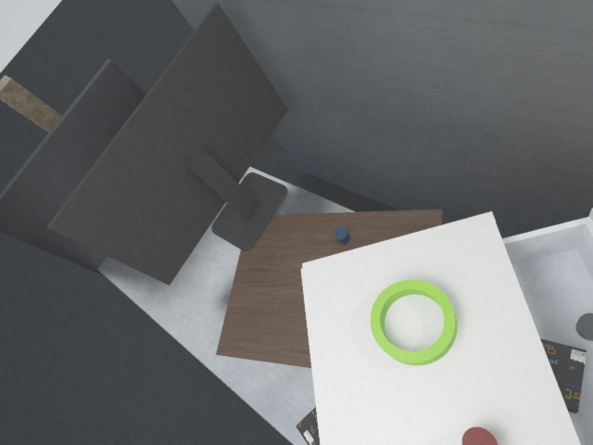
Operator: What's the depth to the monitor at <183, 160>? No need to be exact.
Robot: ~39 in
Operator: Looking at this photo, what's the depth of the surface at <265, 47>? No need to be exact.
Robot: ~47 in
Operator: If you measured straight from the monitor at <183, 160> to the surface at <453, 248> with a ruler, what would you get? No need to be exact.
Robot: ~26 in
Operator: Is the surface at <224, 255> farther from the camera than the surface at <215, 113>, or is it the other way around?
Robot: the surface at <224, 255>
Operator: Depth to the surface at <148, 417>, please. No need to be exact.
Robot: ~72 in
